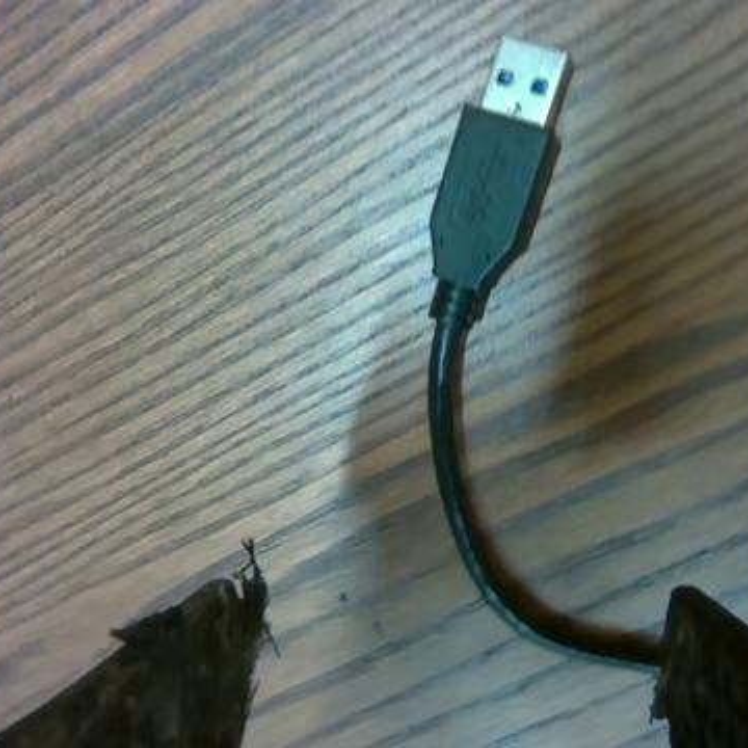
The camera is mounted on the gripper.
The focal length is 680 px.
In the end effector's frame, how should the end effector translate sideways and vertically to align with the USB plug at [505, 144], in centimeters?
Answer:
right 0.7 cm / up 5.9 cm
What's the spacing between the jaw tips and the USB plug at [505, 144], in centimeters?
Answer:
about 7.4 cm
